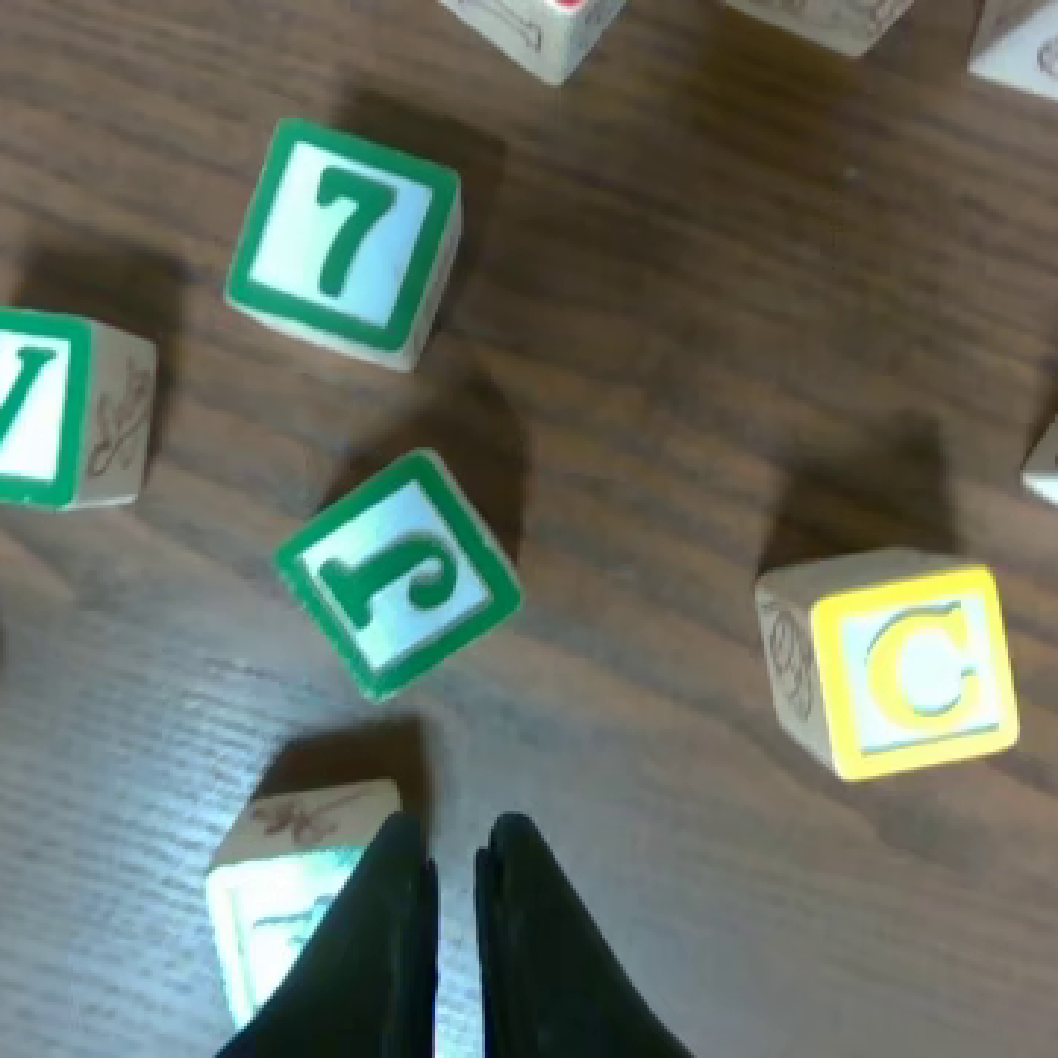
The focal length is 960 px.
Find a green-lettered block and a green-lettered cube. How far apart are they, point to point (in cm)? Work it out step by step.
Green-lettered block: at (27, 383), depth ≈ 15.0 cm
Green-lettered cube: at (357, 210), depth ≈ 14.7 cm
Difference across the image ≈ 5.8 cm
Depth difference = 15.0 - 14.7 = 0.3 cm
Distance = sqrt(difference across the image^2 + depth difference^2) = sqrt(5.8^2 + 0.3^2) = 5.8 cm
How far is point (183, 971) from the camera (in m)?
0.188
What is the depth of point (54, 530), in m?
0.182
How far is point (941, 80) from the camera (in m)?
0.172
